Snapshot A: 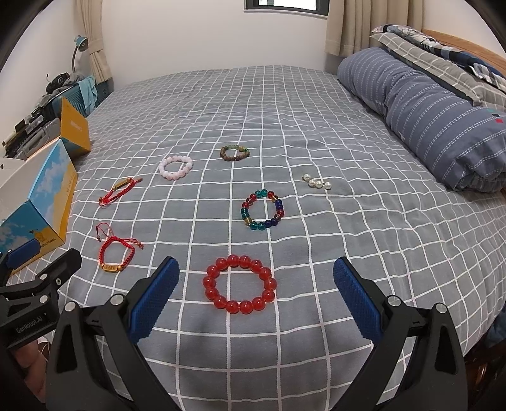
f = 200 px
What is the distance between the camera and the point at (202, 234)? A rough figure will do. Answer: 24 cm.
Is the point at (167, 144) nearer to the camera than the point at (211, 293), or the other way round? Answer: The point at (211, 293).
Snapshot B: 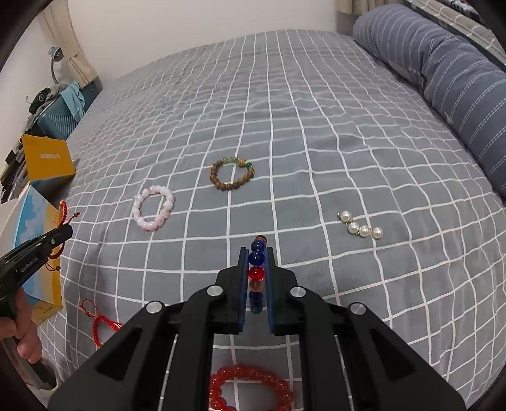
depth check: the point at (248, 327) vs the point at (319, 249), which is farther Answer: The point at (319, 249).
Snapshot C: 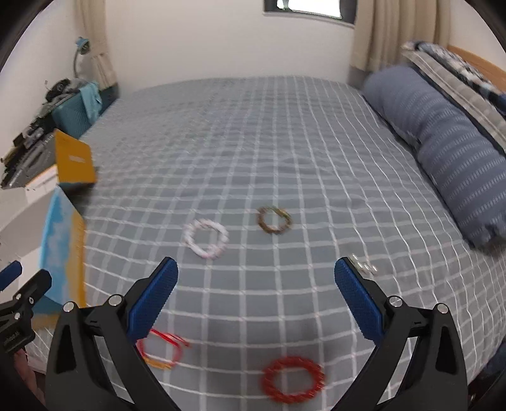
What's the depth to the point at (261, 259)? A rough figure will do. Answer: 28 cm.
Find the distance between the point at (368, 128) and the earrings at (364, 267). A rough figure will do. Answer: 58 cm.
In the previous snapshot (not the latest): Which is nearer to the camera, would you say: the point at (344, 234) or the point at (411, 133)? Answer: The point at (344, 234).
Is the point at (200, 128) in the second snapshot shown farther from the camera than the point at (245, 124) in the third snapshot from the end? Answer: Nope.
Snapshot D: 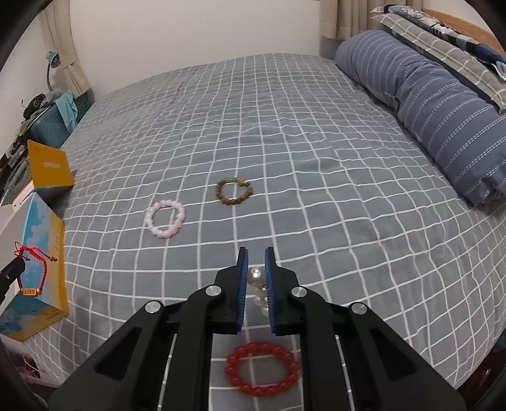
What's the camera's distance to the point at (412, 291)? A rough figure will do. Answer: 18 cm.
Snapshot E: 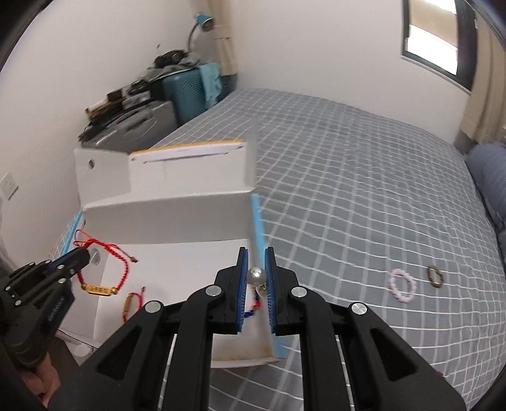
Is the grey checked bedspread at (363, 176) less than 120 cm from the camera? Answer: Yep.
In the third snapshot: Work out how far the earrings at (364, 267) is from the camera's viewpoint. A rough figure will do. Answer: 26 cm.
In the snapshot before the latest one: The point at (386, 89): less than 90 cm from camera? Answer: Yep.
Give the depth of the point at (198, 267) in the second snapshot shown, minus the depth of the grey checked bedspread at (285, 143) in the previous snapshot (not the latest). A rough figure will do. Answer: -21 cm.
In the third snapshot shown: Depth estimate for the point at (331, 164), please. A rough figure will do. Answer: 46 cm.
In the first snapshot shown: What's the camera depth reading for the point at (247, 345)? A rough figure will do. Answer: 15 cm.
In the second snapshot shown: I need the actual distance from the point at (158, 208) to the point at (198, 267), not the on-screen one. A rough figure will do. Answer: 11 cm.
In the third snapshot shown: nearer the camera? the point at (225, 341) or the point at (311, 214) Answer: The point at (225, 341).
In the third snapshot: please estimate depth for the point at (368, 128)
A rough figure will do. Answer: 61 cm.
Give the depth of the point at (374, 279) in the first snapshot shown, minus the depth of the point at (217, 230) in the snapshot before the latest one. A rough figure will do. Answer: -7 cm.
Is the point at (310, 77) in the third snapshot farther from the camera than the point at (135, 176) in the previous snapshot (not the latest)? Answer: Yep.
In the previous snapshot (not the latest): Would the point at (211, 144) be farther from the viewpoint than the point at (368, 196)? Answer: Yep.
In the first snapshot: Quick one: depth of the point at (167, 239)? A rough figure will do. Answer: 23 cm.
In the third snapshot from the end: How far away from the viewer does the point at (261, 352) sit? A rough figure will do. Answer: 19 cm.
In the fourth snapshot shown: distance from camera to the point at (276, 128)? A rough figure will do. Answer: 44 cm.
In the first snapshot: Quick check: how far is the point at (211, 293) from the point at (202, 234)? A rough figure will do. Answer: 8 cm.
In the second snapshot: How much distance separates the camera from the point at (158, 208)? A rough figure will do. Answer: 23 cm.
